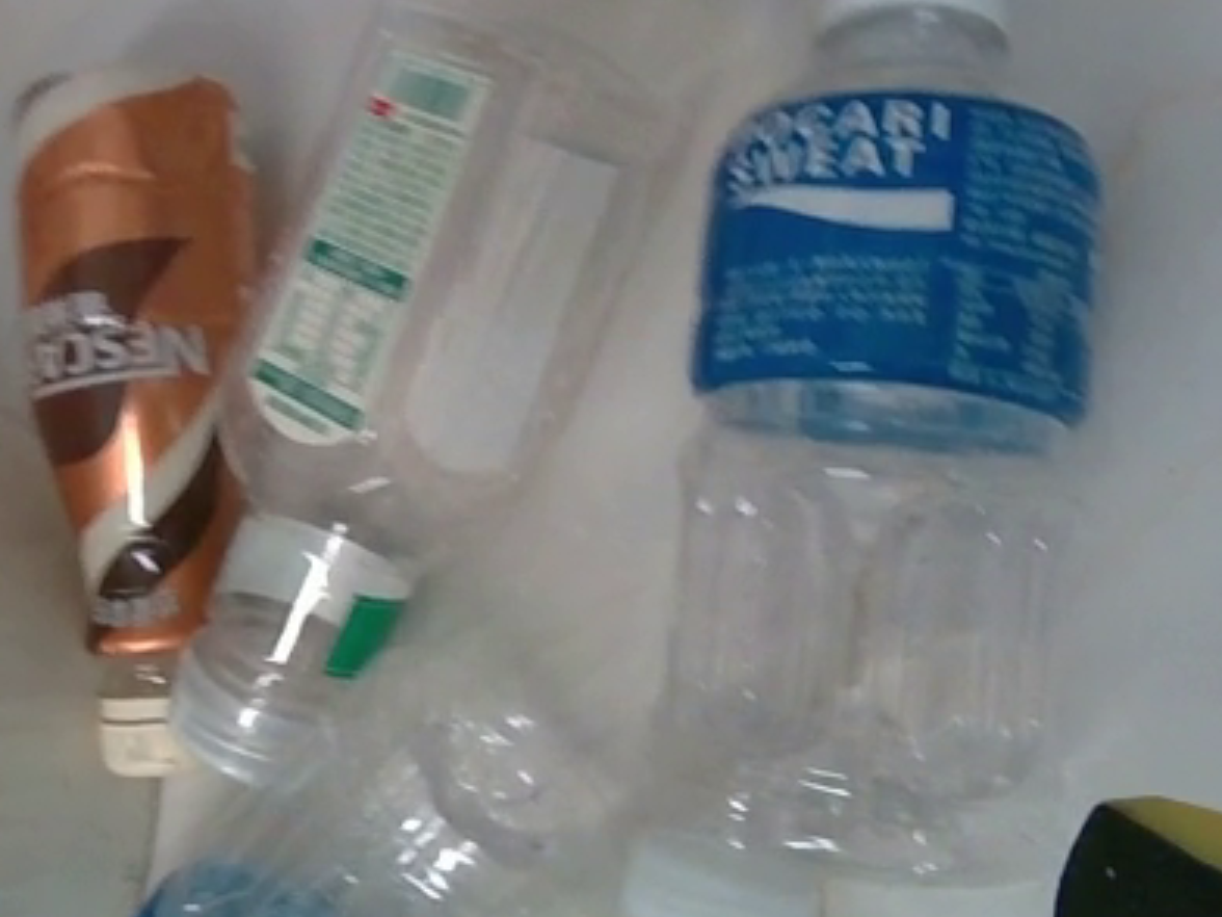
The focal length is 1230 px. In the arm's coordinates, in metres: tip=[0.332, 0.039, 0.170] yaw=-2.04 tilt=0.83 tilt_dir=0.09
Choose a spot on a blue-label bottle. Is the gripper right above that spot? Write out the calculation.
Blue-label bottle: at (893, 369)
Going straight down, the gripper lands at: (823, 769)
Gap right in the image: about 0.018 m
Gap up in the image: about 0.058 m
Image right, in the arm's axes = (cos(yaw), sin(yaw)) = (cos(-2.04), sin(-2.04)) = (-0.452, -0.892)
Image up, in the arm's axes = (-sin(yaw), cos(yaw)) = (0.892, -0.452)
Move = gap right * image right + gap up * image up = 0.018 * (-0.452, -0.892) + 0.058 * (0.892, -0.452) = (0.044, -0.042) m
New position = tip + move = (0.332, 0.039) + (0.044, -0.042) = (0.376, -0.003) m
Length of the move = sqrt(0.044^2 + (-0.042)^2) = 0.061 m
Lined up (within 0.02 m)? 0.061 >= 0.02, so no
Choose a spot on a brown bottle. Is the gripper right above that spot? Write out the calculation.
Brown bottle: at (126, 369)
Going straight down, the gripper lands at: (823, 769)
Gap right in the image: about -0.148 m
Gap up in the image: about 0.081 m
Image right, in the arm's axes = (cos(yaw), sin(yaw)) = (cos(-2.04), sin(-2.04)) = (-0.452, -0.892)
Image up, in the arm's axes = (-sin(yaw), cos(yaw)) = (0.892, -0.452)
Move = gap right * image right + gap up * image up = -0.148 * (-0.452, -0.892) + 0.081 * (0.892, -0.452) = (0.139, 0.095) m
New position = tip + move = (0.332, 0.039) + (0.139, 0.095) = (0.471, 0.134) m
Length of the move = sqrt(0.139^2 + 0.095^2) = 0.168 m
Lined up (within 0.02 m)? 0.168 >= 0.02, so no
